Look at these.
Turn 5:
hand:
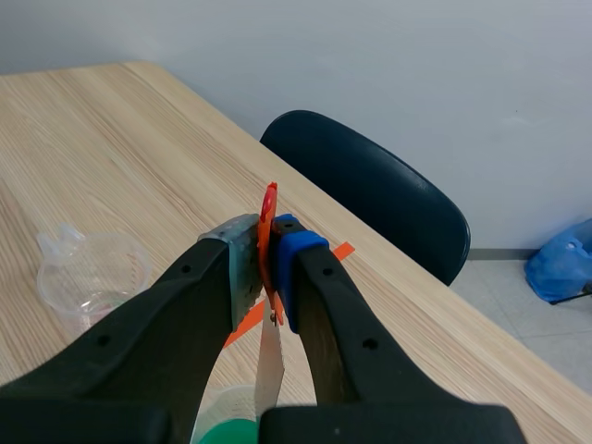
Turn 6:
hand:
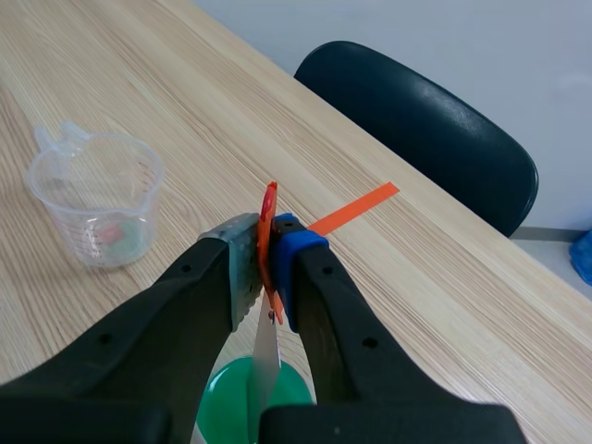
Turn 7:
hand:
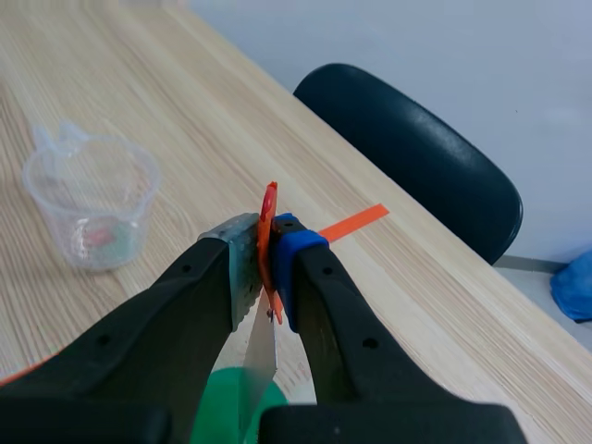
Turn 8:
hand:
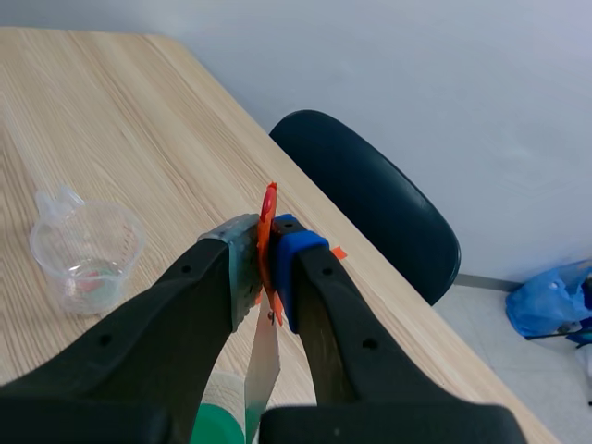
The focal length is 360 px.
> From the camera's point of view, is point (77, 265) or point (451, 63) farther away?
Seen from the camera, of point (451, 63) and point (77, 265) the further one is point (451, 63).
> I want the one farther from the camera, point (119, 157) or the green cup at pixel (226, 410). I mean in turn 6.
As for point (119, 157) and the green cup at pixel (226, 410), the farther away is point (119, 157).
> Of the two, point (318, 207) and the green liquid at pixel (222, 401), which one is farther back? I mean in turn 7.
Ranking point (318, 207) and the green liquid at pixel (222, 401) by depth, the farther comes out as point (318, 207).
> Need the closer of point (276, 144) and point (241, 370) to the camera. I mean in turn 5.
Looking at point (276, 144) and point (241, 370), the camera sits closer to point (241, 370).
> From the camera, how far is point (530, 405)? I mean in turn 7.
In camera coordinates, point (530, 405) has a depth of 34.8 centimeters.
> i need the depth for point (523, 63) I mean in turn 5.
The depth of point (523, 63) is 100.5 centimeters.
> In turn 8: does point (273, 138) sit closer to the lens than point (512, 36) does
Yes.
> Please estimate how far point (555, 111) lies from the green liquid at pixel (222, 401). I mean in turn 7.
As the crow flies, point (555, 111) to the green liquid at pixel (222, 401) is 121.0 centimeters.
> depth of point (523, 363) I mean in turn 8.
Point (523, 363) has a depth from the camera of 155.4 centimeters.
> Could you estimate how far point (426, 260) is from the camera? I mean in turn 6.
The depth of point (426, 260) is 40.4 centimeters.
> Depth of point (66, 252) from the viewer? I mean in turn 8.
Point (66, 252) is at a depth of 39.2 centimeters.
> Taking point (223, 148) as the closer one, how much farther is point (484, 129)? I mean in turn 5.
With point (223, 148) set to zero depth, point (484, 129) sits at 49.5 centimeters.
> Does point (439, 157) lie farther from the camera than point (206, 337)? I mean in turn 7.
Yes.
